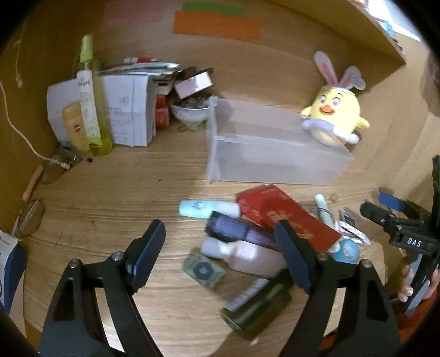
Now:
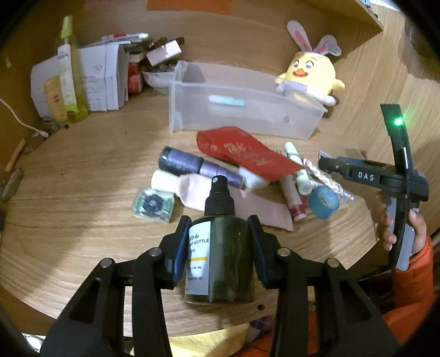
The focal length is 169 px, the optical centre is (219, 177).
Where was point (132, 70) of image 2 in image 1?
[160, 102]
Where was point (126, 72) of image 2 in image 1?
[154, 105]
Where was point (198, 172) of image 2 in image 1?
[244, 239]
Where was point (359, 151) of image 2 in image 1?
[377, 189]
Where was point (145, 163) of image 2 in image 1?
[186, 220]
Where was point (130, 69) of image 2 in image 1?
[158, 102]
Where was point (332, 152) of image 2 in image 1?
[355, 195]
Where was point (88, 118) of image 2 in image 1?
[114, 153]
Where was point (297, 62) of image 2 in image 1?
[324, 97]
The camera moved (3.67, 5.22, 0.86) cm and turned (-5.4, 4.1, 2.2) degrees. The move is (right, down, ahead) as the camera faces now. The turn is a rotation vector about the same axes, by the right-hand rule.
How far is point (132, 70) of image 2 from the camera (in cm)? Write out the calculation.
Same point in image 1: (160, 102)
Lens distortion: too large to triangulate
Estimated depth ≈ 25.8 cm
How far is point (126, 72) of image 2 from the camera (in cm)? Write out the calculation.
Same point in image 1: (154, 105)
Lens distortion: too large to triangulate
Estimated depth ≈ 24.7 cm
